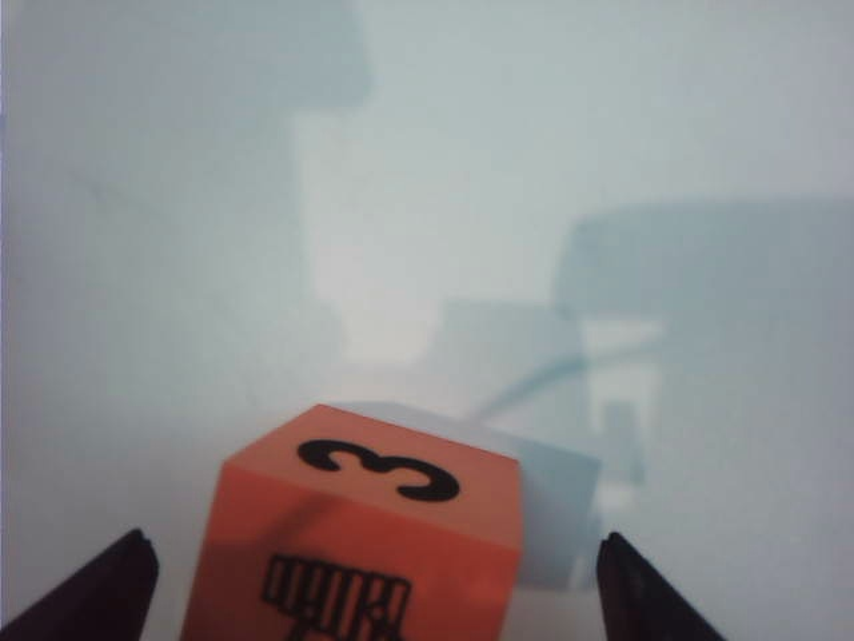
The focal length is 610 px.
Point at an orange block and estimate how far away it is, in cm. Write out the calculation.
Pixel: (362, 536)
Edges: (208, 523), (521, 523)
Size in pixels = 521 - 208 = 313 px
Actual size: about 5.1 cm
Depth = focal length * actual size / size in pixels = 610 * 5.1 / 313 = 9.9 cm
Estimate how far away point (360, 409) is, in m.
0.146
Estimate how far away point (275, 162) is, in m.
0.145
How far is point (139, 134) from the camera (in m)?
0.149
